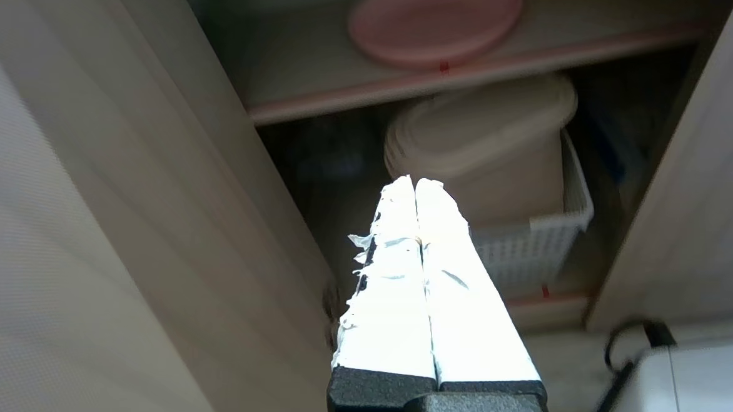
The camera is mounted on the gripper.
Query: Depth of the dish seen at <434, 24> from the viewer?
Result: Around 499 millimeters.
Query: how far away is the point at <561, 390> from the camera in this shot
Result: It's roughly 643 millimeters from the lens.
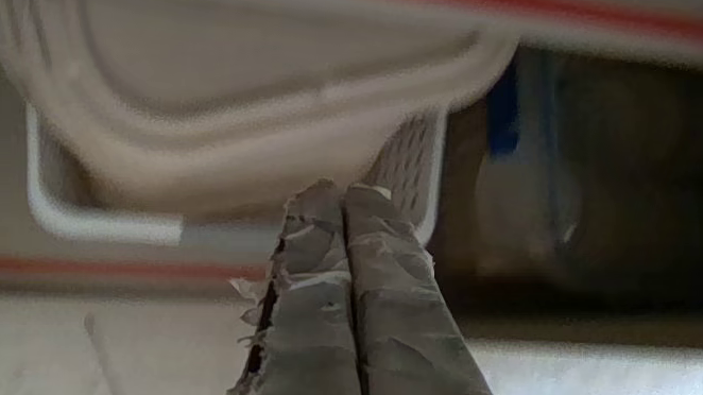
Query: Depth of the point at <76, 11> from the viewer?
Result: Around 292 millimeters.
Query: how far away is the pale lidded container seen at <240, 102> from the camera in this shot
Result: It's roughly 311 millimeters from the lens.
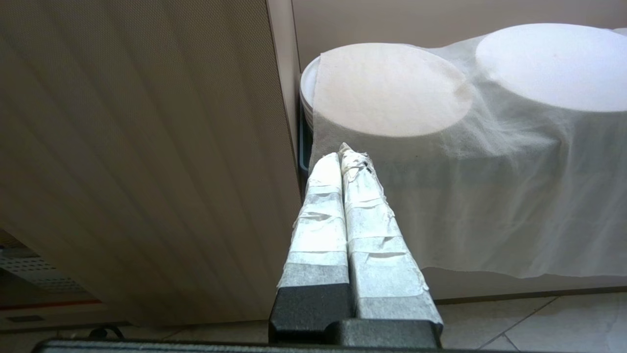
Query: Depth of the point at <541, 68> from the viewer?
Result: Around 442 millimeters.
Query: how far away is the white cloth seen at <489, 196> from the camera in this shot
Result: It's roughly 418 millimeters from the lens.
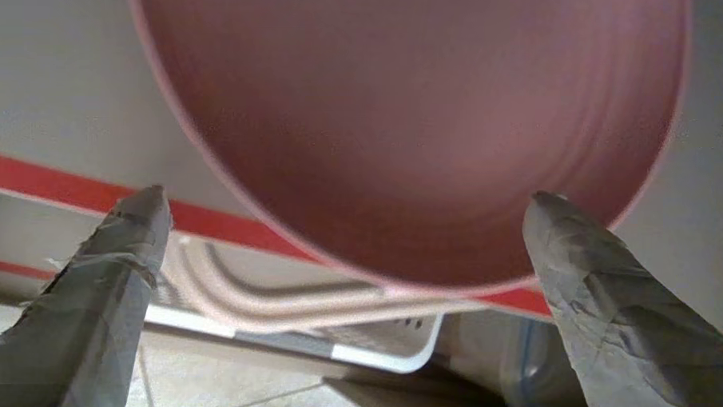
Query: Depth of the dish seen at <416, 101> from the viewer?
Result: Around 188 millimeters.
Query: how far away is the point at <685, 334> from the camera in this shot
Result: It's roughly 91 millimeters from the lens.
